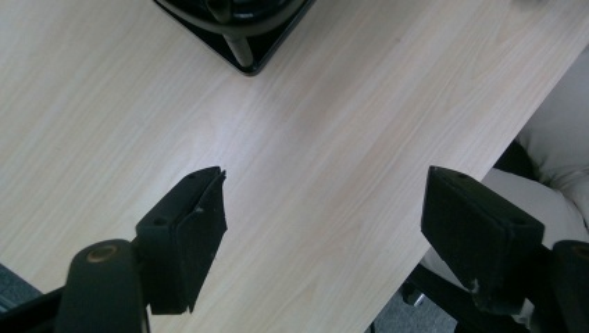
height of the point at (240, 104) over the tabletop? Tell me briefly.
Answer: It's 0.0 cm up.
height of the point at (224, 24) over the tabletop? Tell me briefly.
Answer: It's 10.4 cm up.
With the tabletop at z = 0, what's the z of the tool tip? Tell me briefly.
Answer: I'd estimate 18.0 cm.
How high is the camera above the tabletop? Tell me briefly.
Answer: It's 29.3 cm up.
